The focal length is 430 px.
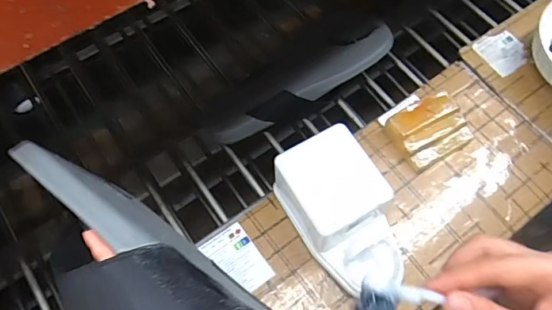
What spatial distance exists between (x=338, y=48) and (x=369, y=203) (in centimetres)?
28.6

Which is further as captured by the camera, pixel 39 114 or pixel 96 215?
pixel 39 114

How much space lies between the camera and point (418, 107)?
1.950 ft

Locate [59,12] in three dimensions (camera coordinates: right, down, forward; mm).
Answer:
(-113, -74, 232)

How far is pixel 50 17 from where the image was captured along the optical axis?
231 mm

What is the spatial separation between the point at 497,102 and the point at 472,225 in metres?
0.200

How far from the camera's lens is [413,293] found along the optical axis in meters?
0.231

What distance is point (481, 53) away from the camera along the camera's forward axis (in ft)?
2.261

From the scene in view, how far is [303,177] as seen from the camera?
487 millimetres

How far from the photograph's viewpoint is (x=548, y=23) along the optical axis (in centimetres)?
61.1

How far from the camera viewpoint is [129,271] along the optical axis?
0.812ft

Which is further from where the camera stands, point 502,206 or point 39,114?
point 39,114

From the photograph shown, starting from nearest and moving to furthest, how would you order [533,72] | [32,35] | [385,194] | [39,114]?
[32,35], [385,194], [533,72], [39,114]

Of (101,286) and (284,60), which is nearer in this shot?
(101,286)

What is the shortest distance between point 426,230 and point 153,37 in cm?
87.1

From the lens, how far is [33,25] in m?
0.228

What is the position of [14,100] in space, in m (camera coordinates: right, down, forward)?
(-0.672, -0.140, 1.139)

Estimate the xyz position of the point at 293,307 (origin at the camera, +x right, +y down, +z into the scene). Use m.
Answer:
(0.021, 0.185, 0.524)

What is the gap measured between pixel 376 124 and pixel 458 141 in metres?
0.115

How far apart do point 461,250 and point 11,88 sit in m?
1.185

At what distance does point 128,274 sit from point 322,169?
0.287m

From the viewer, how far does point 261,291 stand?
532mm

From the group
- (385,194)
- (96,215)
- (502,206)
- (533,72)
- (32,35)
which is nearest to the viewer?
(32,35)
